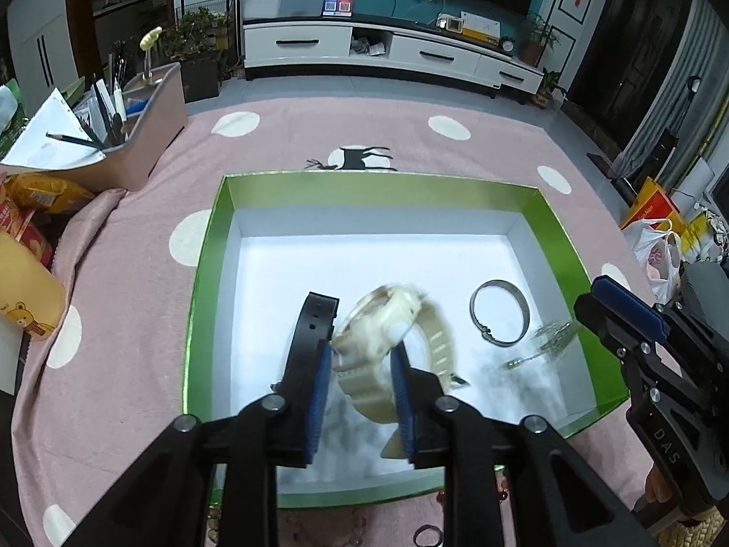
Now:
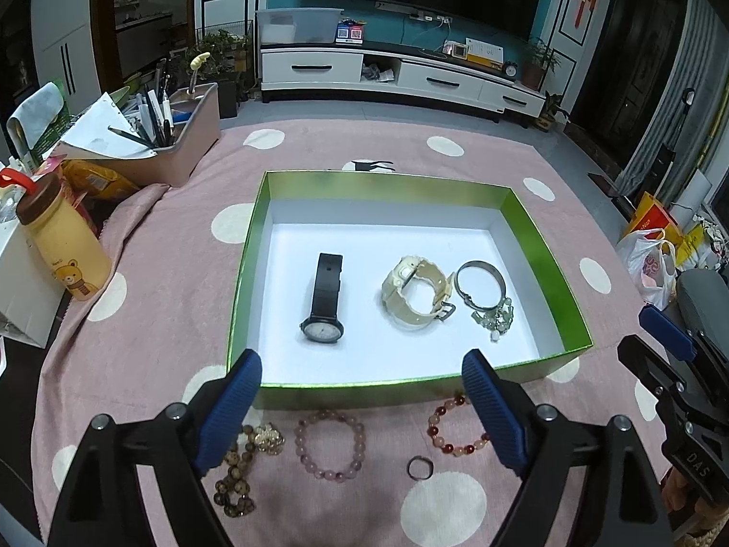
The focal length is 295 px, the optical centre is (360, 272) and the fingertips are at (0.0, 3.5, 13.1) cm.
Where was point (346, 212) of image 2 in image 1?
[333, 220]
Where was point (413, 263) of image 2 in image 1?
[413, 306]
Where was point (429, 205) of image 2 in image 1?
[435, 208]
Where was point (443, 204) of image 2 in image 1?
[454, 207]
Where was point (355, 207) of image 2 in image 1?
[344, 213]
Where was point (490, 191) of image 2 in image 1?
[510, 191]
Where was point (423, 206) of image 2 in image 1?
[428, 209]
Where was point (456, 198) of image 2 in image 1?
[468, 199]
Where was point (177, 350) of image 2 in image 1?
[141, 408]
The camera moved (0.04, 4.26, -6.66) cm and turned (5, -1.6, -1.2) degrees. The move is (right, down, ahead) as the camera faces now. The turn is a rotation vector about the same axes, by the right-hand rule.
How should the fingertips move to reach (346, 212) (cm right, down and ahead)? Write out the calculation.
In image 1: (333, 220)
Lens distortion: small
Without the rotation = (333, 220) rotated by (-5, 1.6, 1.2) degrees = (342, 246)
Disparity in y = 246 - 212 = 34 px
Pixels from centre = 246 - 272 = -26 px
Depth = (focal length × move down - pixels from centre × move ahead) / disparity = (295 × 4.26 - (-26) × (-6.66)) / 34 = (1256.7 - 173.16) / 34 = 1083.54 / 34 = 31.9 cm
Right of the camera = (x - centre x) × depth / focal length = (346 - 360) × 31.9 / 295 = -1.5 cm
Down from the camera = (y - centre y) × depth / focal length = (212 - 272) × 31.9 / 295 = -6.5 cm
From the fingertips = (right, down, depth) - fingertips = (-1.5, -6.5, 31.9) - (0.0, 3.5, 13.1) = (-1.5, -10.0, 18.8) cm
Between the fingers? no
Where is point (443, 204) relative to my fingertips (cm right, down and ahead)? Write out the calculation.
In image 1: (454, 207)
Lens distortion: small
Without the rotation = (454, 207) rotated by (-5, 1.6, 1.2) degrees = (463, 235)
Disparity in y = 235 - 204 = 31 px
Pixels from centre = 235 - 272 = -37 px
Depth = (focal length × move down - pixels from centre × move ahead) / disparity = (295 × 4.26 - (-37) × (-6.66)) / 31 = (1256.7 - 246.42) / 31 = 1010.28 / 31 = 32.6 cm
Right of the camera ≈ 9.6 cm
Down from the camera ≈ -7.9 cm
From the fingertips = (right, down, depth) - fingertips = (9.6, -7.9, 32.6) - (0.0, 3.5, 13.1) = (9.6, -11.4, 19.5) cm
Between the fingers? no
